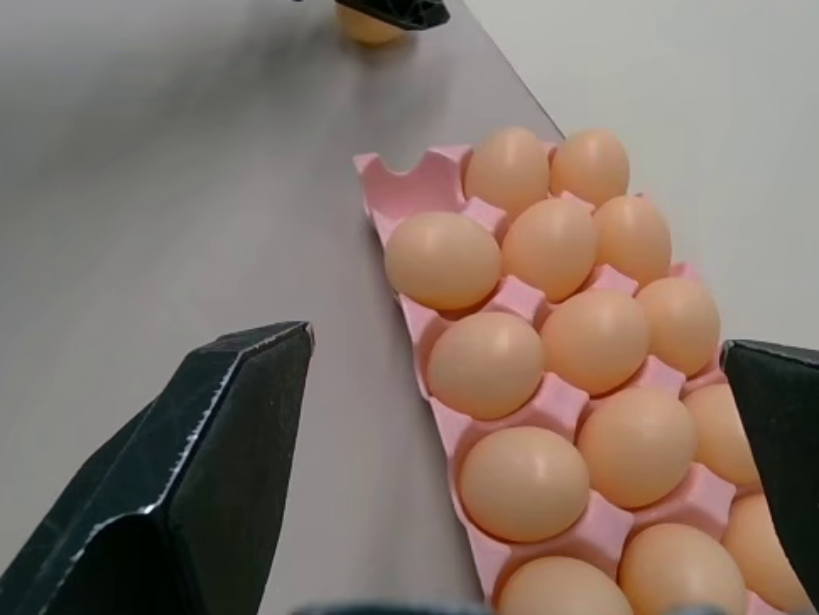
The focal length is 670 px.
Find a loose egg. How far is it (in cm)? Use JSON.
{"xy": [374, 26], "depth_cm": 36.4}
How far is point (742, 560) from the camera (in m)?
0.218
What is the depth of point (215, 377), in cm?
7.1
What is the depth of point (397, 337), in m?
0.290
